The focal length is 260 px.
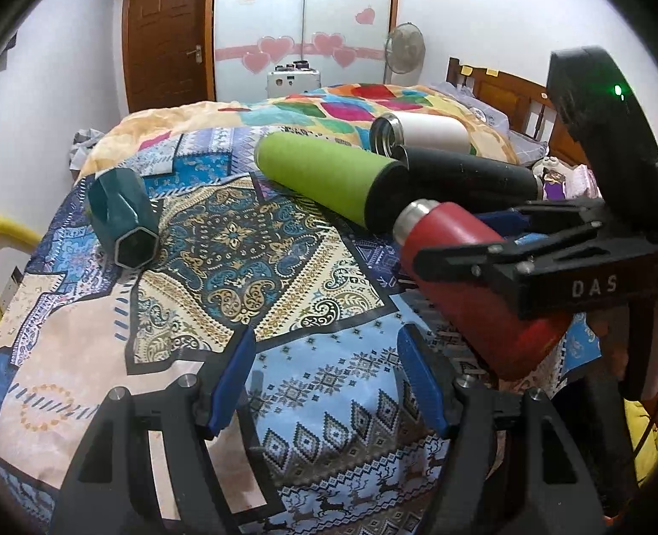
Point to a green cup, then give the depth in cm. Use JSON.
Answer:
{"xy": [323, 179], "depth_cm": 21.5}

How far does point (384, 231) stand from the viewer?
0.722 ft

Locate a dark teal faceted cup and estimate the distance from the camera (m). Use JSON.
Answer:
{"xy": [123, 217], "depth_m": 0.161}

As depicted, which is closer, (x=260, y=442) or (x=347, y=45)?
(x=260, y=442)

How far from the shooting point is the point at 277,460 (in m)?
0.091

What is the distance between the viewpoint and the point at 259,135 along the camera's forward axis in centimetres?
47.6

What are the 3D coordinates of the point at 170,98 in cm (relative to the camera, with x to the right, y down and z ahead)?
(-153.5, -162.8, 178.3)

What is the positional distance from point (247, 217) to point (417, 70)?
2099 mm

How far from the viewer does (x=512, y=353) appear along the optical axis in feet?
0.336

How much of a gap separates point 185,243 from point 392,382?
19.2 cm

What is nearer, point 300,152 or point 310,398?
point 310,398

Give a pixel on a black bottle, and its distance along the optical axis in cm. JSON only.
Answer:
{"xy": [468, 171], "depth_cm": 22.5}

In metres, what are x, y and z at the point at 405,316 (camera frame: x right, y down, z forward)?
(0.048, 0.031, 0.158)

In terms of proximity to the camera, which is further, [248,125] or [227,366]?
[248,125]

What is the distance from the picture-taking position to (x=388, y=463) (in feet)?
0.335

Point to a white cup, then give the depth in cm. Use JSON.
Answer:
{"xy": [425, 130], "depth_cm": 28.2}

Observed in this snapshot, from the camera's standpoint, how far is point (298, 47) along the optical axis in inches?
58.50

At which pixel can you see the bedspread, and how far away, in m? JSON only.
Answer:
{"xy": [242, 251], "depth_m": 0.205}

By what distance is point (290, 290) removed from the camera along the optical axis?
175 mm

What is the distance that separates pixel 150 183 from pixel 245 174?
0.837 ft

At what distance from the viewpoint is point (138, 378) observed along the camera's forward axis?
0.379 feet

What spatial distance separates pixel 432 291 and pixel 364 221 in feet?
0.274

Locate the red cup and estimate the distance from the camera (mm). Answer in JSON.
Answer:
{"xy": [460, 305], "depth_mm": 128}
